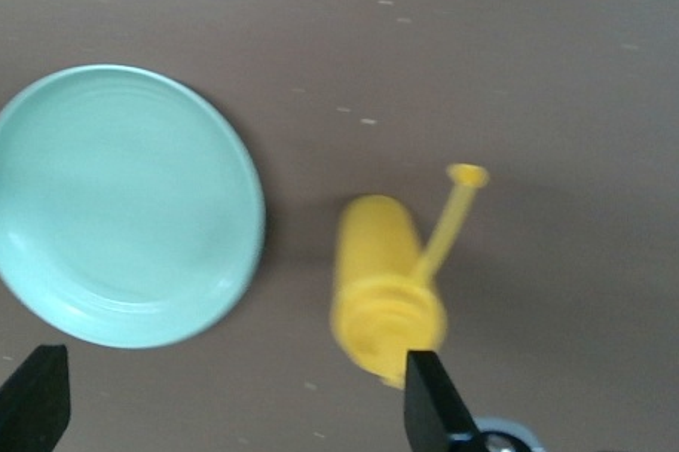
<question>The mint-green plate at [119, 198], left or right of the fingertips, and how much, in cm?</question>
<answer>left by 10.0</answer>
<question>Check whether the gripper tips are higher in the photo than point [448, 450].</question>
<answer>yes</answer>
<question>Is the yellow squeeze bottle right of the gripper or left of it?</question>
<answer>right</answer>
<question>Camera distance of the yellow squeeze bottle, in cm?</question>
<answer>25.1</answer>
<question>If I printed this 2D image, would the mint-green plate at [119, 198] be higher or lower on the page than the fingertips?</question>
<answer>higher</answer>
